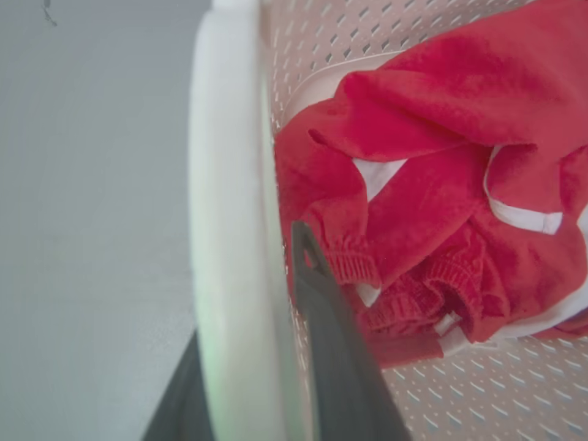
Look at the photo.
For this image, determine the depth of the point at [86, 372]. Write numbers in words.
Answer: twenty-four centimetres
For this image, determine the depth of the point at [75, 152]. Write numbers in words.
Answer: twenty-four centimetres
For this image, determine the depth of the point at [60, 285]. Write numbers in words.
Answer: twenty-four centimetres
